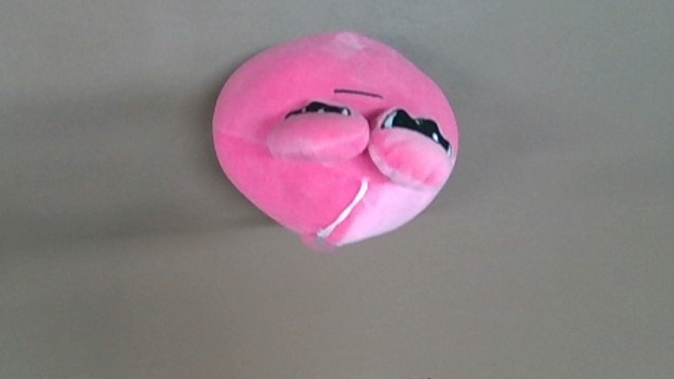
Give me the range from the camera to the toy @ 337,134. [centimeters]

approximately 32.2 cm

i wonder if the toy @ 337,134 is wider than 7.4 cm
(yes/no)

yes

